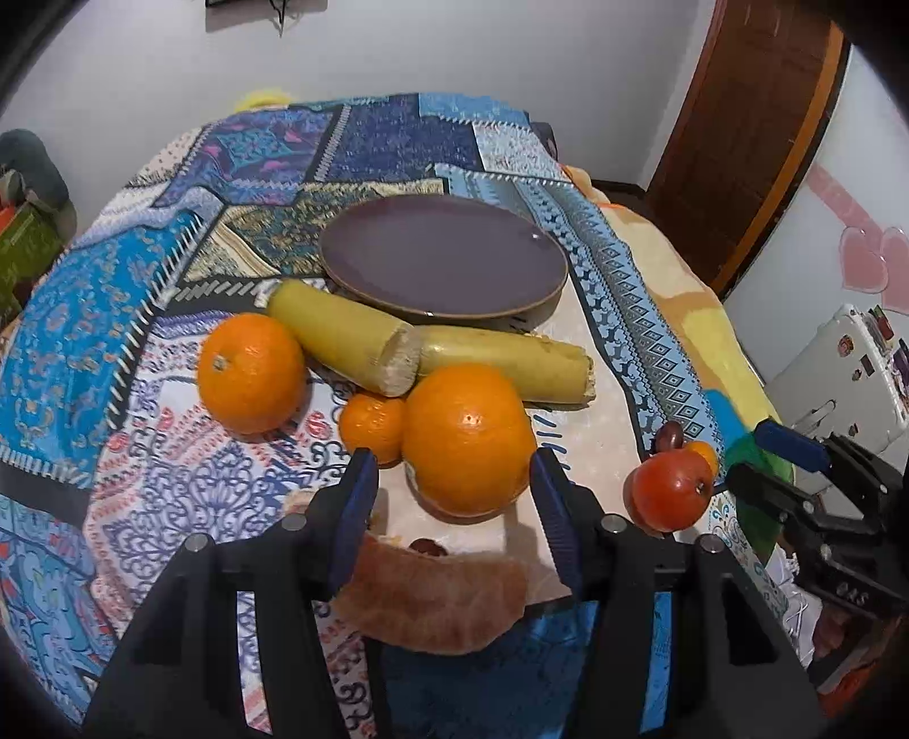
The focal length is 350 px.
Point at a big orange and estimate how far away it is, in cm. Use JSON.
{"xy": [468, 445], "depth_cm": 12.4}
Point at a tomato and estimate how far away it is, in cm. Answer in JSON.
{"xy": [674, 486], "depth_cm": 14.3}
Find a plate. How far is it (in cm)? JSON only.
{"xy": [421, 255], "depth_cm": 26.4}
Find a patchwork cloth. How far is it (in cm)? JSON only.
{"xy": [323, 160], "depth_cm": 36.0}
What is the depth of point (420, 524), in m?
0.149
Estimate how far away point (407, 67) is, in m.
0.909
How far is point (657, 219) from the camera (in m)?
1.728
